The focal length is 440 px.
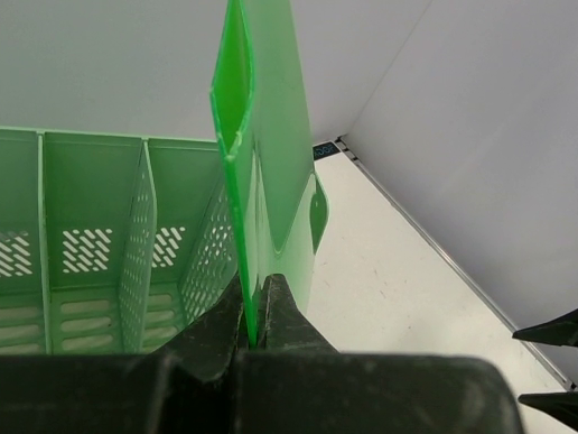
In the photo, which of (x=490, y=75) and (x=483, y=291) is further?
(x=483, y=291)

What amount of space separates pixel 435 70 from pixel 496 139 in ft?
0.56

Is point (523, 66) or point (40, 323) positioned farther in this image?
point (523, 66)

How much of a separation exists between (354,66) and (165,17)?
424 millimetres

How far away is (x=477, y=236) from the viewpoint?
871 mm

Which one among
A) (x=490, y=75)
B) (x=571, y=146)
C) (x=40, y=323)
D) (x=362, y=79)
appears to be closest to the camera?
(x=40, y=323)

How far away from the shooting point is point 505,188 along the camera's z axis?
80.7cm

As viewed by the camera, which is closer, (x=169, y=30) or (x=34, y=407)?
(x=34, y=407)

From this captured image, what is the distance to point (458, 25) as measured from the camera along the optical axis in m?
0.78

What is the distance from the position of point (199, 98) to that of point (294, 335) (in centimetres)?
55.5

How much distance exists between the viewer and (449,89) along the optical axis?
82.4 cm

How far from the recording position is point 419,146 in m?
0.90

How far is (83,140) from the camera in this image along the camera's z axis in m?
0.36

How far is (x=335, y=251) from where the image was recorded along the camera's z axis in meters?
0.76

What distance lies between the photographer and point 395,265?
0.80 meters

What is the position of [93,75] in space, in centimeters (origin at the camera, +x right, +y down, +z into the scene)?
(-20.6, -14.8, 46.1)

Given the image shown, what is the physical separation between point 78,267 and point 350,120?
0.66m

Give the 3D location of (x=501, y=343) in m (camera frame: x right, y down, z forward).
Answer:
(0.377, 0.225, 0.776)

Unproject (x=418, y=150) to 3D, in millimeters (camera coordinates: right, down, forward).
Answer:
(263, -134, 905)

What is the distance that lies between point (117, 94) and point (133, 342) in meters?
0.28

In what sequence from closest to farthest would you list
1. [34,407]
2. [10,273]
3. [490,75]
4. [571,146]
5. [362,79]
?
[34,407] < [10,273] < [571,146] < [490,75] < [362,79]

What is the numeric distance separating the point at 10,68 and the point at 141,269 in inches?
8.59

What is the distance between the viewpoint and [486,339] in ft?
2.53
